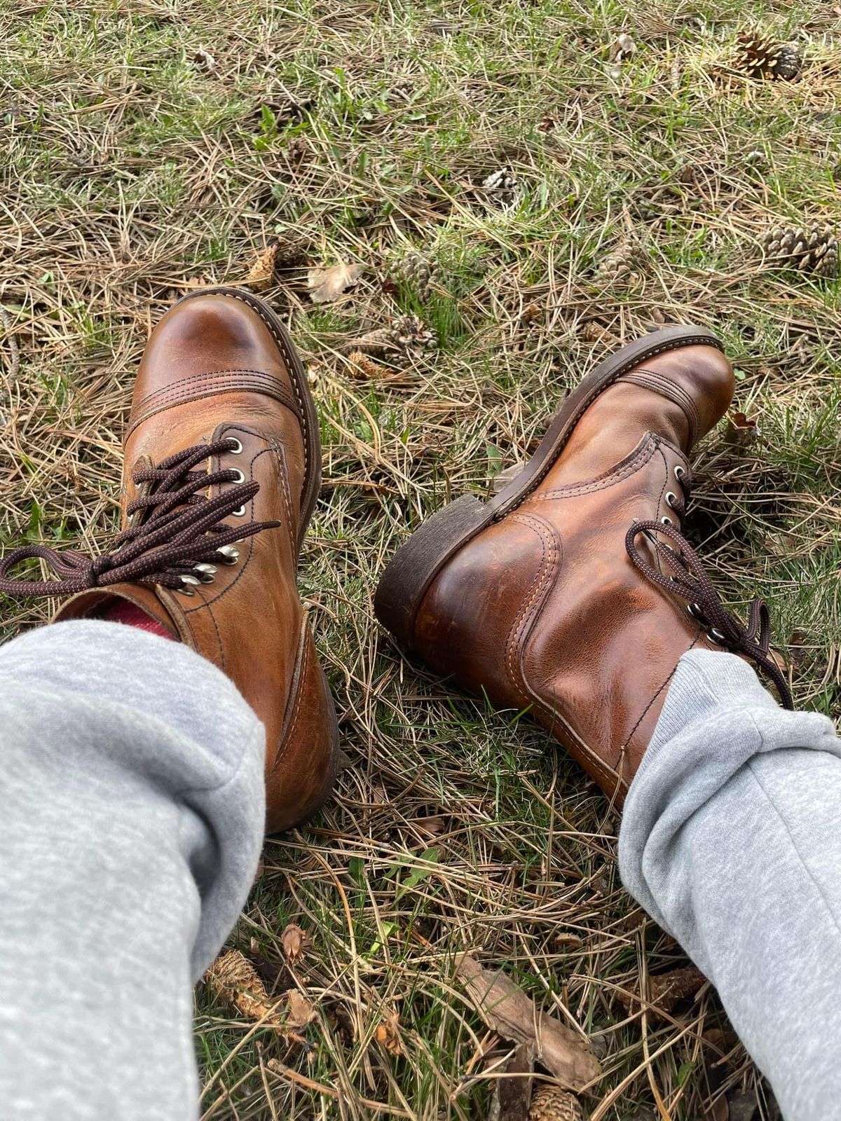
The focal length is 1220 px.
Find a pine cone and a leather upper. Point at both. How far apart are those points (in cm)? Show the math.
Pine cone: pixel (396, 341), depth: about 71.5 cm
Leather upper: pixel (259, 586), depth: about 54.4 cm
Gap in the image plane: about 15.0 cm
Depth gap = 71.5 - 54.4 = 17.1 cm
Total distance = sqrt(gap in the image plane^2 + depth gap^2) = sqrt(15.0^2 + 17.1^2) = 22.7 cm
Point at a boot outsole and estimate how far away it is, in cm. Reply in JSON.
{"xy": [481, 515], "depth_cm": 61.5}
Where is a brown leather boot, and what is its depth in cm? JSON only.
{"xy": [583, 562], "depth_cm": 58.6}
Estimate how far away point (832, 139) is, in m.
0.813
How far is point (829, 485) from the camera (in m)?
0.668
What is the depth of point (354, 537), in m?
0.652
